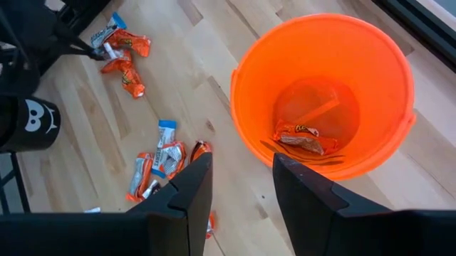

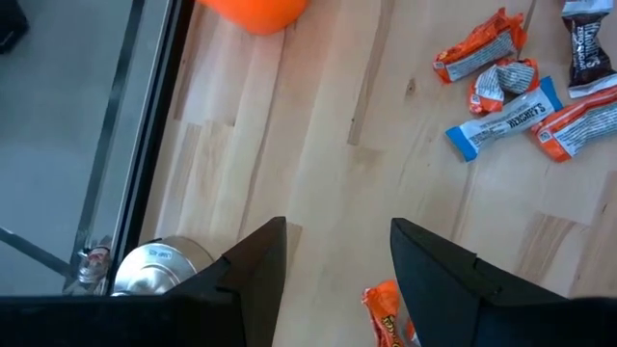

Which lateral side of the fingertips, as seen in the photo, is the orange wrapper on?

right

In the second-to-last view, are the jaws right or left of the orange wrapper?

right

